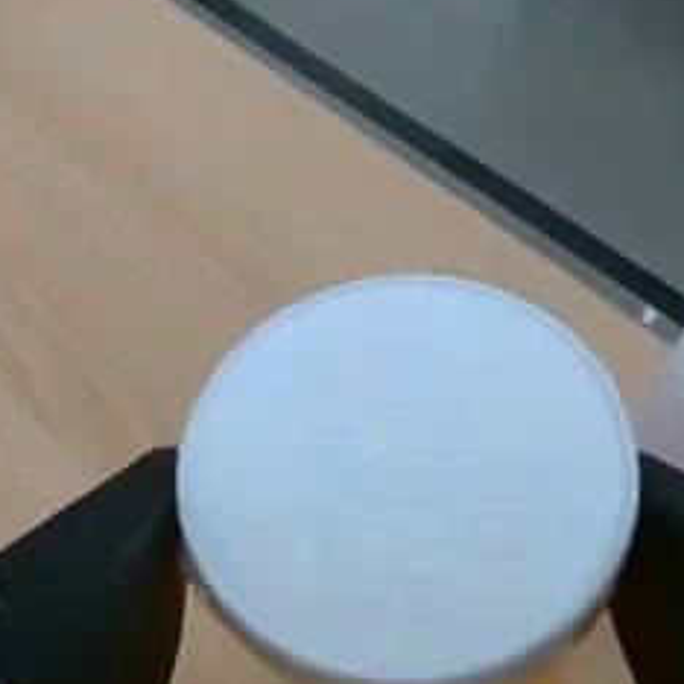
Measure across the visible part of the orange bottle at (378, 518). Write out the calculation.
True size ≈ 4.2 cm
Endpoints: (183, 446), (602, 601)
Size in pixels = √((602 - 183)² + (601 - 446)²) = 447 px
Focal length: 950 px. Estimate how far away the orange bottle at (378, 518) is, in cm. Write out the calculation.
Distance from the camera = focal length × true size / size in pixels = 950 × 4.2 / 447 = 8.9 cm
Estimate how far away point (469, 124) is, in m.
1.88
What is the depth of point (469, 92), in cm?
195.3
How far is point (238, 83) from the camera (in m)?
0.25
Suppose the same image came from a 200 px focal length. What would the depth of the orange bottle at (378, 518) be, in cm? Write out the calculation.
Distance from the camera = focal length × true size / size in pixels = 200 × 4.2 / 447 = 1.9 cm
